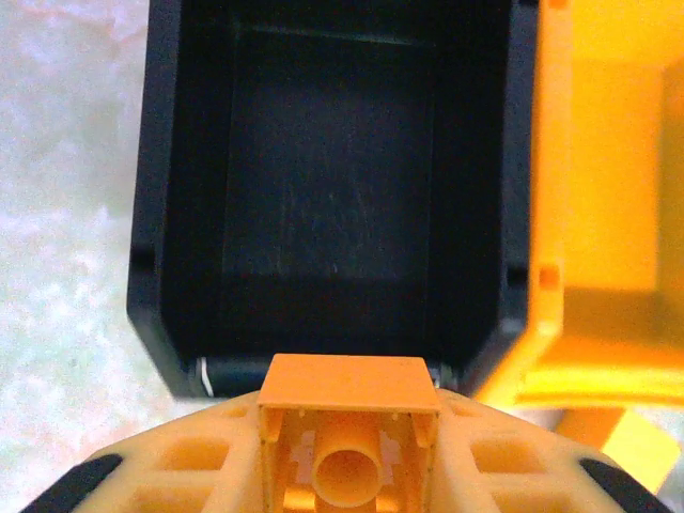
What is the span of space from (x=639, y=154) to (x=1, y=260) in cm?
31.6

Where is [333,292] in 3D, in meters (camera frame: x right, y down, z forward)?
(-0.004, 0.017, 0.199)

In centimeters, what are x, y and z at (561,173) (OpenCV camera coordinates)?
(6.9, -2.6, 13.1)

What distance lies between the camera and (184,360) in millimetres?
146

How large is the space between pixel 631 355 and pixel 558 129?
116 mm

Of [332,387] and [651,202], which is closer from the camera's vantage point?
[332,387]

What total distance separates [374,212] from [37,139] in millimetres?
161

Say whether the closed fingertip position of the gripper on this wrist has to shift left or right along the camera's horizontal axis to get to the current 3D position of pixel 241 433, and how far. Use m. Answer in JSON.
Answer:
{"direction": "left", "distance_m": 0.018}

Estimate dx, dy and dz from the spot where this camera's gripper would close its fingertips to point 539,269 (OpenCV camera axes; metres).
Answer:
(0.060, -0.026, 0.035)

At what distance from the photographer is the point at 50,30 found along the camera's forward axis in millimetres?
195

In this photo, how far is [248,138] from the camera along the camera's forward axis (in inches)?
7.81

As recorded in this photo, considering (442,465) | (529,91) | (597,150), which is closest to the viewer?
(442,465)

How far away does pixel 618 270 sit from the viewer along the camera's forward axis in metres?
0.212

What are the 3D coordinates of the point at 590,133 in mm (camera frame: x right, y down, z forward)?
(127, -63, 213)

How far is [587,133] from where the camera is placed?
8.36 inches

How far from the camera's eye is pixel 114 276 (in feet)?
0.640

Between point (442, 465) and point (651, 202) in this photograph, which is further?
point (651, 202)

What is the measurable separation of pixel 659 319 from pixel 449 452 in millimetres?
206

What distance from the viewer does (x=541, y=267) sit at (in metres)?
0.130

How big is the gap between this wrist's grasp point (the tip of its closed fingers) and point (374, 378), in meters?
0.017

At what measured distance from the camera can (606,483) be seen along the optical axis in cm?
5.6

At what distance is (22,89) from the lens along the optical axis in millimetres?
193

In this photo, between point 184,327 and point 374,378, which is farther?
point 184,327

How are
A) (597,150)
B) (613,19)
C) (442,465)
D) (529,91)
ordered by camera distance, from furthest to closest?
(597,150), (613,19), (529,91), (442,465)

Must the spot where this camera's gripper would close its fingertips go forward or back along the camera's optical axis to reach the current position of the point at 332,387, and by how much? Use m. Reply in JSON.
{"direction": "back", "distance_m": 0.018}

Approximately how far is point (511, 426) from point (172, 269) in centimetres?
10.4
